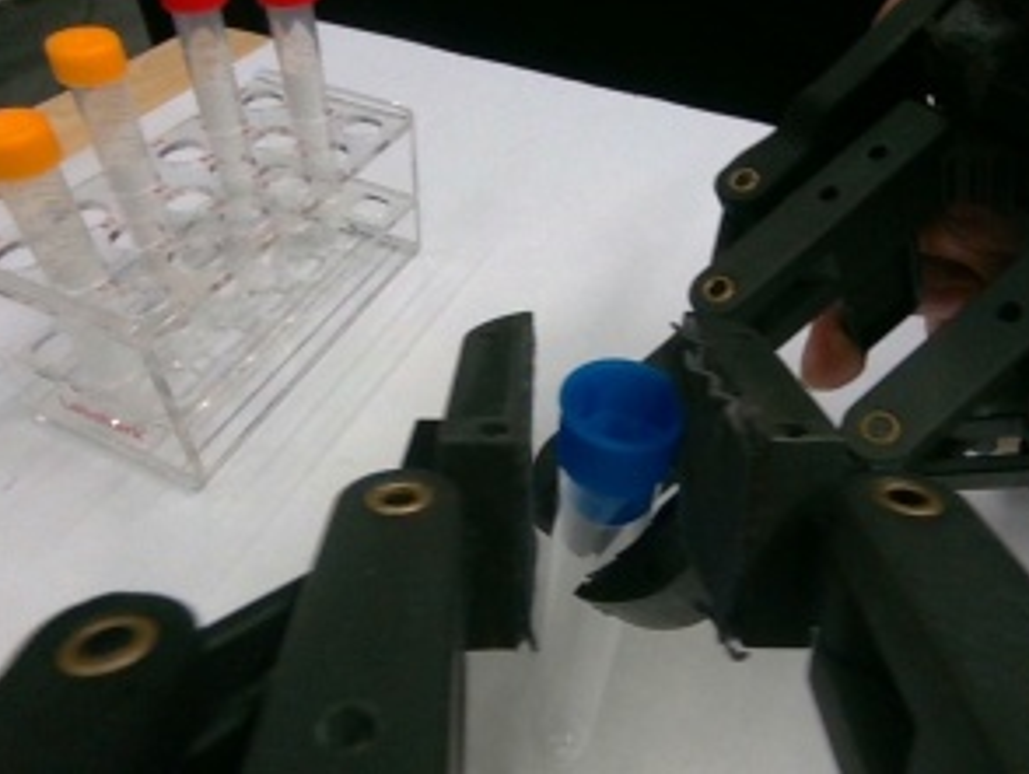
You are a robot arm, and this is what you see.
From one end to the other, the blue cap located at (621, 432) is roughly 2.2 centimetres.
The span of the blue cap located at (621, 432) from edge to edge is 1.5 centimetres.
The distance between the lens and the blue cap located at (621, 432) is 10.1 centimetres.
